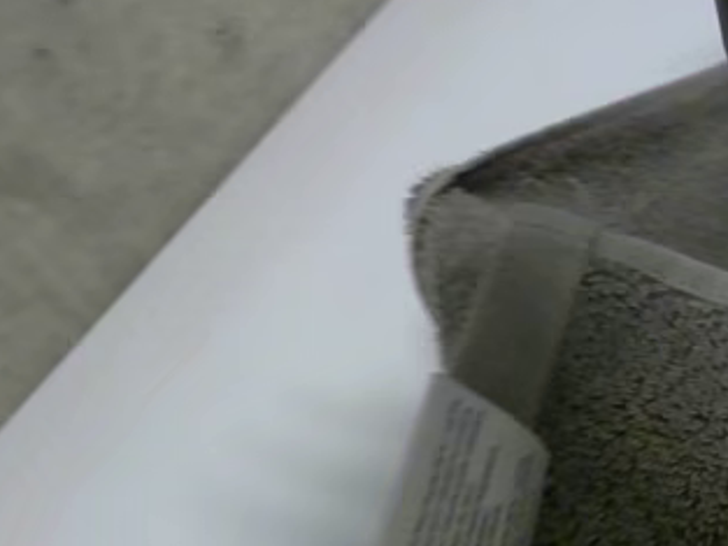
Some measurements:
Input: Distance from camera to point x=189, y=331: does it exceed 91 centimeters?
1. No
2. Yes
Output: 1
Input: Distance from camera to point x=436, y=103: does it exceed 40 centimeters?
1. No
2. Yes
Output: 2
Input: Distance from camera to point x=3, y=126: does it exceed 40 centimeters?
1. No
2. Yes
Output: 2
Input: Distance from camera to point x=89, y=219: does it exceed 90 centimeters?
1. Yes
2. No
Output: 2
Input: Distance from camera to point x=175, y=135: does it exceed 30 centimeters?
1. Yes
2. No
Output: 1
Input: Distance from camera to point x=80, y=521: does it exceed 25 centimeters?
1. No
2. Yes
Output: 2
